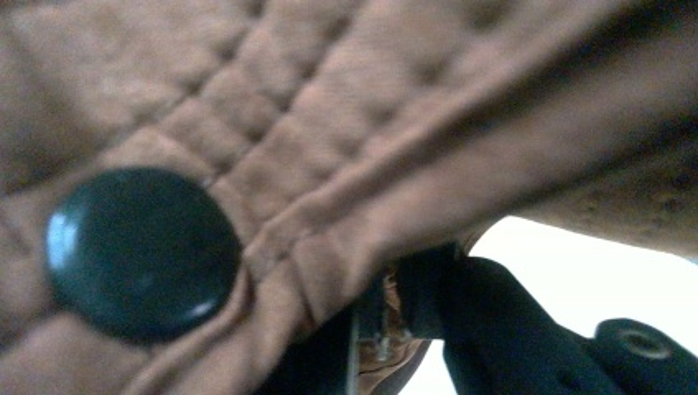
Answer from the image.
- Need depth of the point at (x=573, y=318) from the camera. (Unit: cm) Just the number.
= 35.7
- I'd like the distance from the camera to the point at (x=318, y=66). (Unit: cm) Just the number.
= 6.8
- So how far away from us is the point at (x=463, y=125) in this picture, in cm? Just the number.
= 4.6
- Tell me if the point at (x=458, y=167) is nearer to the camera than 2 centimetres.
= Nope
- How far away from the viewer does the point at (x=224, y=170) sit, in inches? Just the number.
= 2.4
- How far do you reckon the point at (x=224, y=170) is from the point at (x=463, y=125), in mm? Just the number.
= 39
